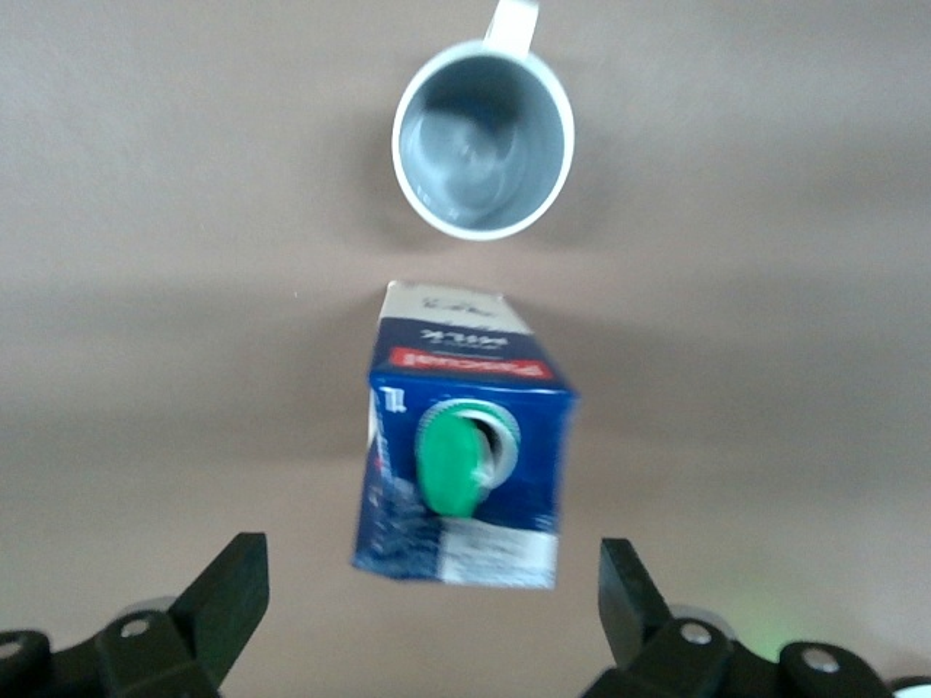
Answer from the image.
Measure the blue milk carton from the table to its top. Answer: It stands 20.4cm high.
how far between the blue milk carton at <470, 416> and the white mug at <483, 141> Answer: About 21.6cm apart.
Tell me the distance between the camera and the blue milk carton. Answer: Depth: 18.1cm.
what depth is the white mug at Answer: Depth: 33.8cm.
